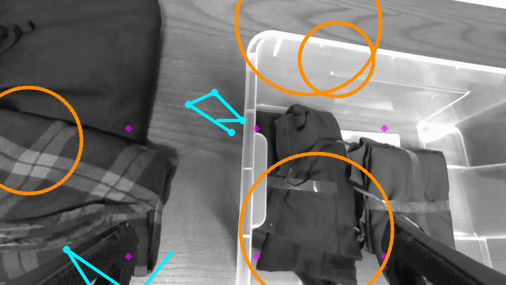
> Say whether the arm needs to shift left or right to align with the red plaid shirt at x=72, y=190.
left
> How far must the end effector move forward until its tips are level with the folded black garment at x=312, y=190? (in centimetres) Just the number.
17.5
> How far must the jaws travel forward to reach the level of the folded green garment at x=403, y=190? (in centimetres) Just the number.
17.9
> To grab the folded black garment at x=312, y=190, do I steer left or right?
right
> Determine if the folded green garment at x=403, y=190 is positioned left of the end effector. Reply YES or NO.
NO
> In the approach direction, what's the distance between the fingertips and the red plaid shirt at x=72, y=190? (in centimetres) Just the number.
13.3
